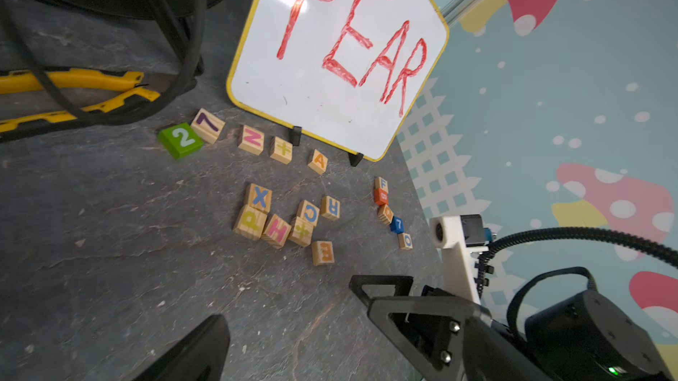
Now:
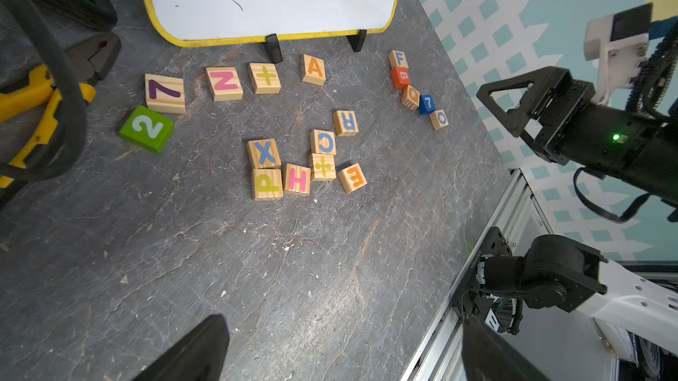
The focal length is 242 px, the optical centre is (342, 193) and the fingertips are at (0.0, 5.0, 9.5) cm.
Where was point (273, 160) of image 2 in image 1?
[264, 206]
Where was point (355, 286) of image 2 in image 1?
[293, 363]
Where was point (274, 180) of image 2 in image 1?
[258, 221]
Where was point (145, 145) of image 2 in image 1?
[173, 148]
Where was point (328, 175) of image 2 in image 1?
[304, 239]
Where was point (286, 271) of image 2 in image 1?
[231, 312]
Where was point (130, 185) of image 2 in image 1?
[140, 170]
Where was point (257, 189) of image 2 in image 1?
[241, 221]
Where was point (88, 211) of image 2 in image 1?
[94, 172]
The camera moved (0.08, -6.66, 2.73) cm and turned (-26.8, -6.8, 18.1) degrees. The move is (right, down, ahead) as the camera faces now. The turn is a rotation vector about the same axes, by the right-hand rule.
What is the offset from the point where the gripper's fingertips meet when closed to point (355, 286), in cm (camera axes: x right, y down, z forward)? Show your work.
In image 1: (293, 363)
Lens distortion: small
Corrected for the turn = (293, 363) rotated by (26.8, 6.8, -18.1) degrees = (357, 230)
Shift in y = 230 - 286 = -56 px
Pixels from centre = 230 - 193 = 37 px
Depth = (focal length · move down - pixels from centre · move ahead) / shift = (242 · (-6.66) - 37 · 2.73) / (-56) = (-1611.72 - 101.01) / (-56) = -1712.73 / (-56) = 30.6 cm
Right of the camera ≈ 1.6 cm
Down from the camera ≈ 10.9 cm
Offset = (right, down, depth) - fingertips = (1.6, 10.9, 30.6) - (0.0, 5.0, 9.5) = (1.6, 5.9, 21.1) cm
Is that point where the fingertips would close? no
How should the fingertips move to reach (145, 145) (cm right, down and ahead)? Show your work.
In image 1: (173, 148)
Lens distortion: small
Corrected for the turn = (173, 148) rotated by (26.8, 6.8, -18.1) degrees = (166, 82)
Shift in y = 82 - 145 = -63 px
Pixels from centre = 82 - 193 = -111 px
Depth = (focal length · move down - pixels from centre · move ahead) / shift = (242 · (-6.66) - (-111) · 2.73) / (-63) = (-1611.72 - (-303.03)) / (-63) = -1308.69 / (-63) = 20.8 cm
Right of the camera ≈ -17.0 cm
Down from the camera ≈ -3.9 cm
Offset = (right, down, depth) - fingertips = (-17.0, -3.9, 20.8) - (0.0, 5.0, 9.5) = (-17.0, -8.9, 11.3) cm
Is that point where the fingertips would close? no
